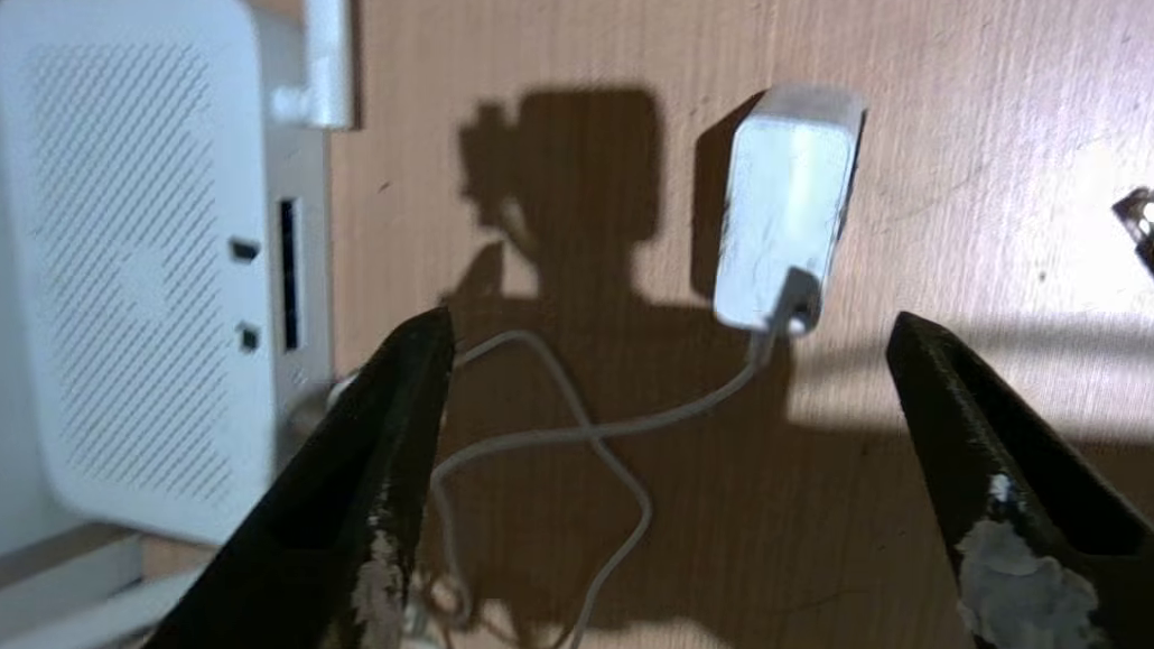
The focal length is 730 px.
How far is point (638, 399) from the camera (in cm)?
26.2
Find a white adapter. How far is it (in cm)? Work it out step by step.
Position in the image: (796, 136)
Edges: (726, 197), (843, 219)
Size in the image = √((843 − 726)² + (219 − 197)²) = 119 px
Actual size ≈ 2.8 cm
Depth = focal length × actual size / size in the image = 730 × 2.8 / 119 = 17.2 cm
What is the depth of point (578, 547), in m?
0.29
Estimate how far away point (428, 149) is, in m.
0.26
